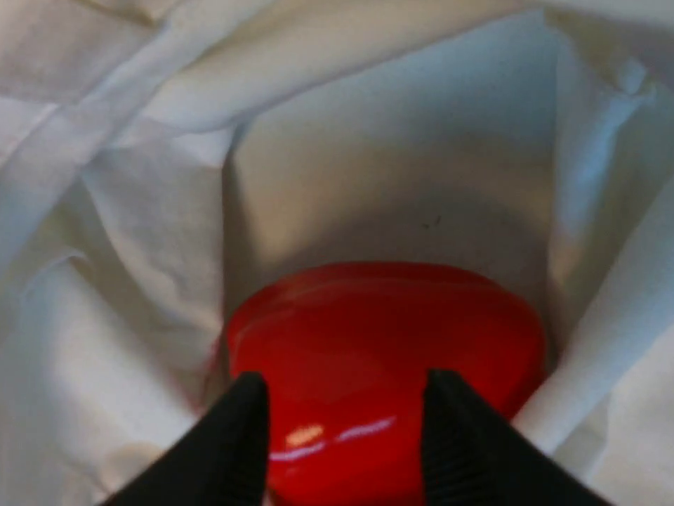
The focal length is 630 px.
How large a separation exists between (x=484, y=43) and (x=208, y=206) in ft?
0.329

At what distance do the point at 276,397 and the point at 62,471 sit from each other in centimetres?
6.1

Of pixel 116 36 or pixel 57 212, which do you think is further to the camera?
pixel 57 212

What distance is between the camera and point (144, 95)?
0.147 meters

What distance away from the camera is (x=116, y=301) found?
18.1cm

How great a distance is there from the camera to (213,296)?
0.629 ft

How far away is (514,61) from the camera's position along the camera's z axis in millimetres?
201

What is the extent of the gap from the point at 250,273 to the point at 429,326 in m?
0.080

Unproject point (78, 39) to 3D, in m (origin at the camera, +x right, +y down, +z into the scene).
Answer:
(-0.047, -0.039, 0.116)

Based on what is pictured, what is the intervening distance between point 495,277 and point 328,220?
59 mm

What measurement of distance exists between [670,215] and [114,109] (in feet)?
0.445

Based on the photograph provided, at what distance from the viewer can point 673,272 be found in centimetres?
15.5

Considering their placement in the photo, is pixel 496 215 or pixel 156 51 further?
pixel 496 215

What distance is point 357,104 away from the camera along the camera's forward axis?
20.6 cm

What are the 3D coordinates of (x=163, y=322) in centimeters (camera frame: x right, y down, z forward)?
(-5.1, 2.0, 18.7)

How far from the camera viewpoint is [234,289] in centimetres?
21.8

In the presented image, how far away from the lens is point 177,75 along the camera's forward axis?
14.4cm

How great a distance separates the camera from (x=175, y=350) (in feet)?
0.609

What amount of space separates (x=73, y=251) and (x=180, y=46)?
0.240 ft

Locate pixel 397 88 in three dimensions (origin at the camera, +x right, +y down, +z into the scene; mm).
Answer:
(19, -53, 204)

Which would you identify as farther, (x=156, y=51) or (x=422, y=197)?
(x=422, y=197)
